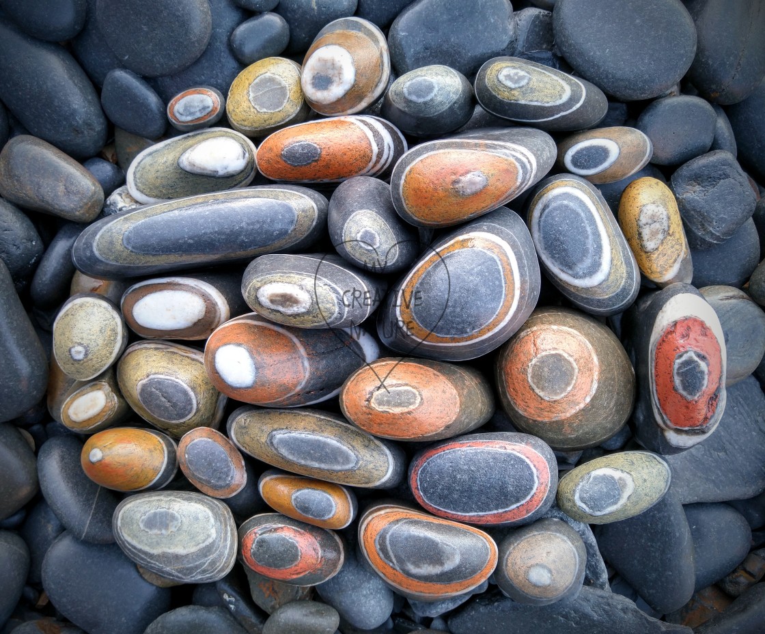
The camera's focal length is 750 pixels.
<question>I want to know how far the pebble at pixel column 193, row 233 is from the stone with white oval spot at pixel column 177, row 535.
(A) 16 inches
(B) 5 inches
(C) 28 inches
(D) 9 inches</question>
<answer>B</answer>
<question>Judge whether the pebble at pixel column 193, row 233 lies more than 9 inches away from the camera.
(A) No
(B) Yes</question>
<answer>B</answer>
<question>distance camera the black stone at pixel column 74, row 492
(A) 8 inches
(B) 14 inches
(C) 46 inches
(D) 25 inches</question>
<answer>B</answer>
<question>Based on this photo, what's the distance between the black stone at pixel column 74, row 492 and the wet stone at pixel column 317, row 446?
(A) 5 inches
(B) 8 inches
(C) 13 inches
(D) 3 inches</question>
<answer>A</answer>
